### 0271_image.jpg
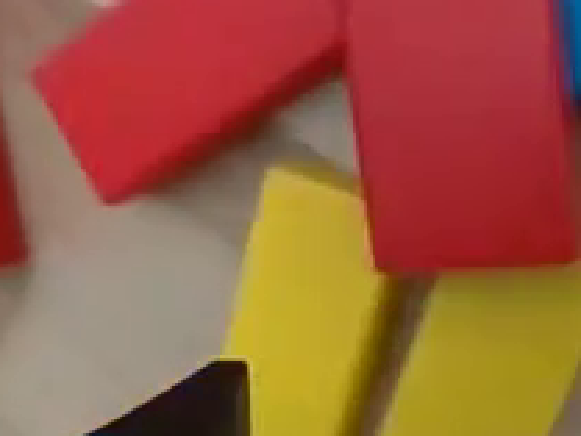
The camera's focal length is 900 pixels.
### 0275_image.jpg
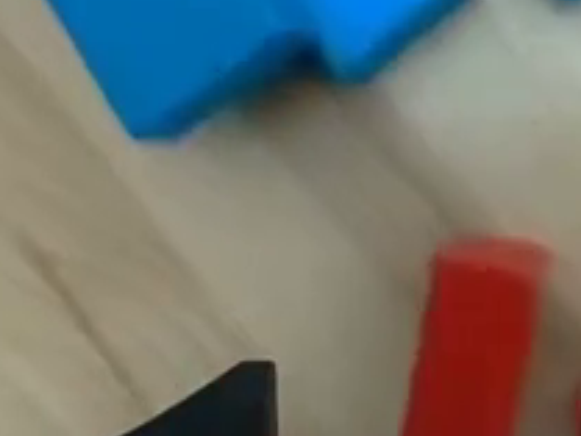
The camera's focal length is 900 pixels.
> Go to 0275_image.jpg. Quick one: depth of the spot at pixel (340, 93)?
The camera is 15.2 cm from the spot at pixel (340, 93).
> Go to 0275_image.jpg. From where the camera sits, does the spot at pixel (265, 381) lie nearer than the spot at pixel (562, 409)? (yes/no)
yes
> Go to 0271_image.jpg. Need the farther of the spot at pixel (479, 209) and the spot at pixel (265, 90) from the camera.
The spot at pixel (265, 90) is more distant.
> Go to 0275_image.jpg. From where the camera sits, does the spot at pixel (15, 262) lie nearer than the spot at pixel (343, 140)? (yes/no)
no
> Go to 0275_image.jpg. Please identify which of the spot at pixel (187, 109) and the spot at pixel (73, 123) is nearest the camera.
The spot at pixel (187, 109).
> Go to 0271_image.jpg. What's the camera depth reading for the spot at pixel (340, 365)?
It's 15.0 cm away.
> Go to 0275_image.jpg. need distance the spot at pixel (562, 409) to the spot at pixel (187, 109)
roughly 7.6 cm
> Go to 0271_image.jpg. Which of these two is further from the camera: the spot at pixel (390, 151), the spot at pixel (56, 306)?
The spot at pixel (56, 306) sits farther back.
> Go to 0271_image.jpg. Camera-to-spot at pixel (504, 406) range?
Its depth is about 13.8 cm.
